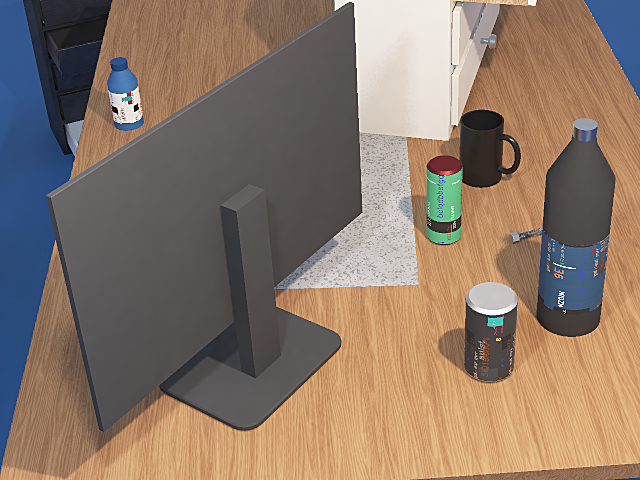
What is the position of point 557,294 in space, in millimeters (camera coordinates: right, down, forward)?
(320, 73, 1573)

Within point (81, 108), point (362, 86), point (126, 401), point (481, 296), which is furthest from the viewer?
point (81, 108)

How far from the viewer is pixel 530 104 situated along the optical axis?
2.134m

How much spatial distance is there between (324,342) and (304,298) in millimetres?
116

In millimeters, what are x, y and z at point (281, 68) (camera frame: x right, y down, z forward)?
(-47, -210, 1430)

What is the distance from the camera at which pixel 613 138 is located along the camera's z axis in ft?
6.636

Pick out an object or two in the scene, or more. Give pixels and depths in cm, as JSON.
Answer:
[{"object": "mug", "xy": [484, 148], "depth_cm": 187.6}]

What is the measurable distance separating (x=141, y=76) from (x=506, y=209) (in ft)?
2.733

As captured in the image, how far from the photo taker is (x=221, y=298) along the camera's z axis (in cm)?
148.0

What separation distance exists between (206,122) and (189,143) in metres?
0.034

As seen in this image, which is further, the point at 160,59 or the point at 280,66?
the point at 160,59

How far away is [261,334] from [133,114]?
28.83 inches

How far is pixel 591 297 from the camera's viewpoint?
157.2 centimetres

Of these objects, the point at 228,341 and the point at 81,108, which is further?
the point at 81,108

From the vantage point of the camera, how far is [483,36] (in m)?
2.233

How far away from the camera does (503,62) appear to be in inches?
89.50

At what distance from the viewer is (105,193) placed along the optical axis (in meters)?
1.240

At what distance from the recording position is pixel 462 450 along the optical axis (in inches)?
56.90
